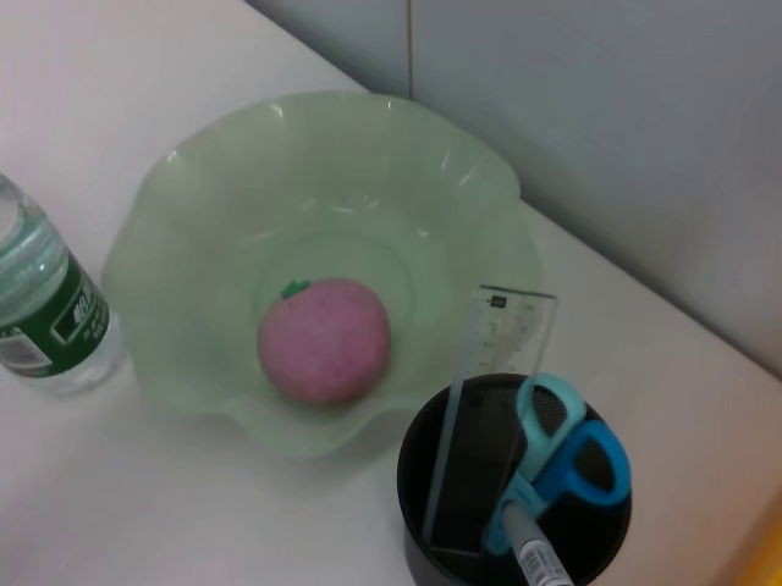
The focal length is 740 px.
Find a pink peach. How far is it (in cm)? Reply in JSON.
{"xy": [324, 341], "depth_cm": 34.7}
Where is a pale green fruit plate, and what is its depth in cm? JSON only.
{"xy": [185, 220], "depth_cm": 40.5}
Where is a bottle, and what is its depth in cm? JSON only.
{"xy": [37, 307], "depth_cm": 32.9}
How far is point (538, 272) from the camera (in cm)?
37.5
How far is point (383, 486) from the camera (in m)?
0.365
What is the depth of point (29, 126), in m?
0.494
